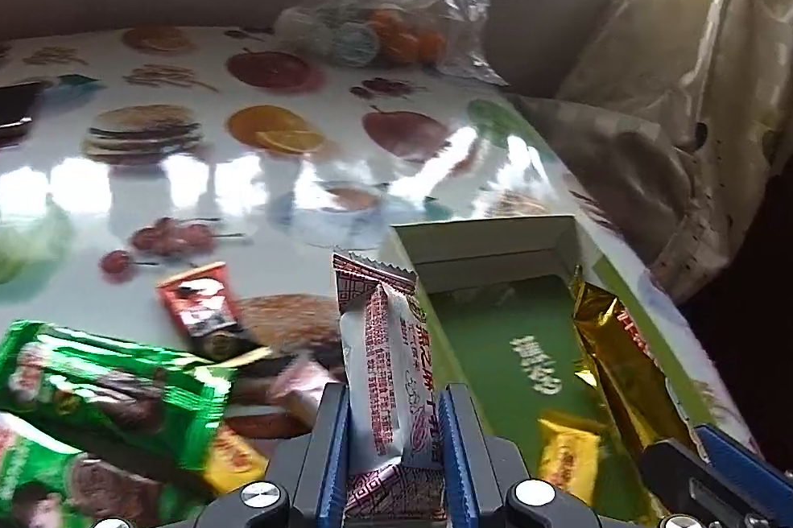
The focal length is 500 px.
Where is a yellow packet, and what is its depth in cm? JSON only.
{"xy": [234, 465], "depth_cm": 18.1}
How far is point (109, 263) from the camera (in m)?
0.250
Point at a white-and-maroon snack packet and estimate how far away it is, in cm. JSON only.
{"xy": [395, 447], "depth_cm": 10.2}
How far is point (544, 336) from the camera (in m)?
0.296
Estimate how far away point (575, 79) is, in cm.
69.4
